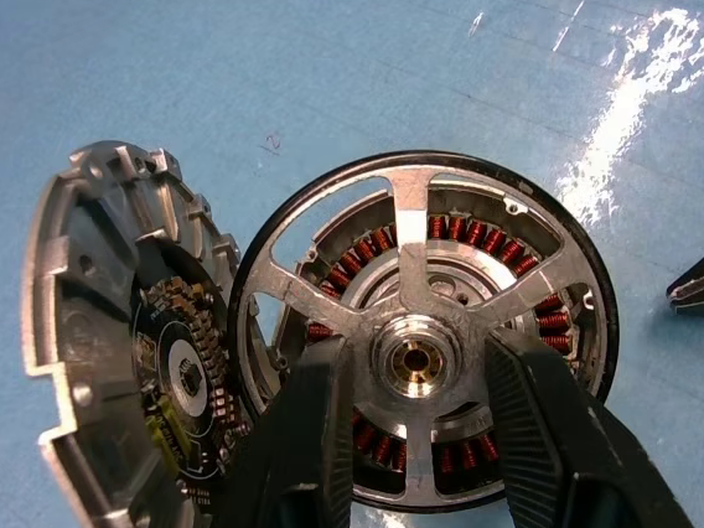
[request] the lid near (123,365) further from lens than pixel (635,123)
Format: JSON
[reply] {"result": false}
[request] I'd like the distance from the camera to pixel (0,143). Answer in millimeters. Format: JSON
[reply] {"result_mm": 239}
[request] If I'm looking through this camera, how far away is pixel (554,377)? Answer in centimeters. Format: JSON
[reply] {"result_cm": 7.3}
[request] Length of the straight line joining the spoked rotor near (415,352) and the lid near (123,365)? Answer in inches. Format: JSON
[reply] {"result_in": 2.1}
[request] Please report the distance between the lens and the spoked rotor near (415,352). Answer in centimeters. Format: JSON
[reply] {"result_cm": 9.7}
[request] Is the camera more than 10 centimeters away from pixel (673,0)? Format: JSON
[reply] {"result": true}
